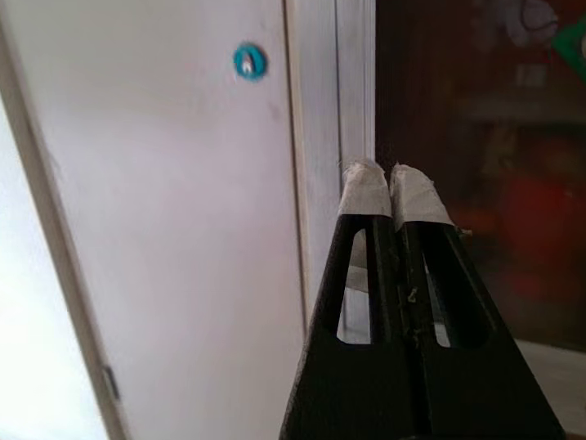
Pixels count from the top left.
Q1. Hey, which is nearer the camera, the point at x=72, y=436 or the point at x=175, y=368? Reply in plain English.
A1. Of the point at x=72, y=436 and the point at x=175, y=368, the camera is closer to the point at x=175, y=368.

Q2. Could you figure out which of the point at x=106, y=301 and the point at x=253, y=240 is farther away? Reply in plain English.
A2. As for the point at x=106, y=301 and the point at x=253, y=240, the farther away is the point at x=106, y=301.

Q3. Let me know the depth of the point at x=442, y=375. A rough figure will do. Reply in plain English.
A3. The point at x=442, y=375 is at a depth of 74 millimeters.

Q4. The point at x=51, y=367 is how far from the camera? A rough figure will do. Reply in plain English.
A4. The camera's distance to the point at x=51, y=367 comes out to 1345 millimeters.

Q5. depth of the point at x=318, y=83
A rough figure will do. Reply in plain English.
A5. The depth of the point at x=318, y=83 is 505 millimeters.

